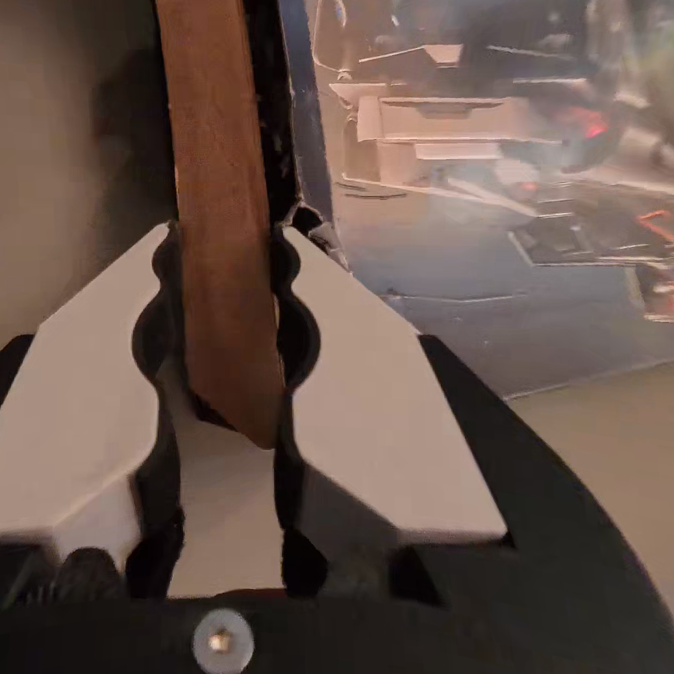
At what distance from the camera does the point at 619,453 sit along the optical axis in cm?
34.3

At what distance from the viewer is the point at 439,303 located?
6.69 inches

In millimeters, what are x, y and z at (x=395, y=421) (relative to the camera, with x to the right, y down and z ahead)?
(7, 12, 82)

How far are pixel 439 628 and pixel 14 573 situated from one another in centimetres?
4.5

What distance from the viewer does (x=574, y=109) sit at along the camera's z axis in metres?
0.22

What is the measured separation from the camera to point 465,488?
0.248 feet

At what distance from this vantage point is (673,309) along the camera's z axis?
0.802 ft

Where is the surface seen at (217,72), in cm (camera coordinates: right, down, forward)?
(-3.4, -7.6, 13.7)

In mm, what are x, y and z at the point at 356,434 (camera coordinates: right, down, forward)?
(2, 13, 80)

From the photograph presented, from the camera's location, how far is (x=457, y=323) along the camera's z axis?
17.4 cm

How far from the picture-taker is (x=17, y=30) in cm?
15.8

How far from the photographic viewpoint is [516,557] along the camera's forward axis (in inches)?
2.74

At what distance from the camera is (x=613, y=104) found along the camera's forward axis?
0.773 ft

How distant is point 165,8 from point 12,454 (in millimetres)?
140
